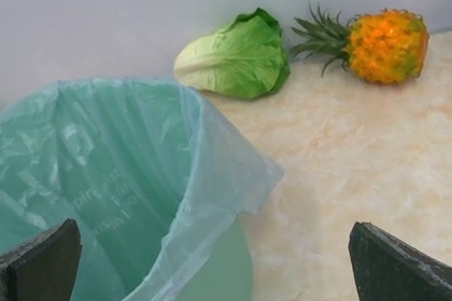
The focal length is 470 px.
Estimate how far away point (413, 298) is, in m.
0.101
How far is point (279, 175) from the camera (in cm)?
45.5
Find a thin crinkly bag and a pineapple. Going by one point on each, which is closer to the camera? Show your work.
Thin crinkly bag: pixel (116, 154), depth ~ 44.7 cm
Pineapple: pixel (379, 45), depth ~ 61.2 cm
Compare the depths: 44.7 < 61.2
Closer to the camera: thin crinkly bag
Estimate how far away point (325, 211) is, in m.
0.571
